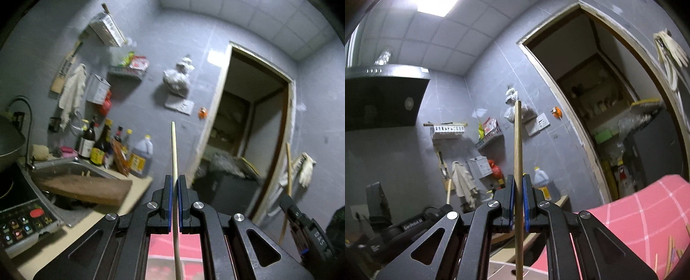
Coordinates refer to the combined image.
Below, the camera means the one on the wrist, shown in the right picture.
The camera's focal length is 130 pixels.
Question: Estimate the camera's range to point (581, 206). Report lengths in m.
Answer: Around 0.709 metres

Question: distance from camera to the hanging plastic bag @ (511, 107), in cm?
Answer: Around 89.5 centimetres

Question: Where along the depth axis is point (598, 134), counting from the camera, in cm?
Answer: Around 159.7 centimetres

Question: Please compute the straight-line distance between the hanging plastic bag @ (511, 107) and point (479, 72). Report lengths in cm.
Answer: Around 70.5 centimetres

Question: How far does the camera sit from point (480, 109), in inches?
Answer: Around 48.2 inches

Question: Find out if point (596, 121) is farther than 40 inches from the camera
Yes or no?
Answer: Yes

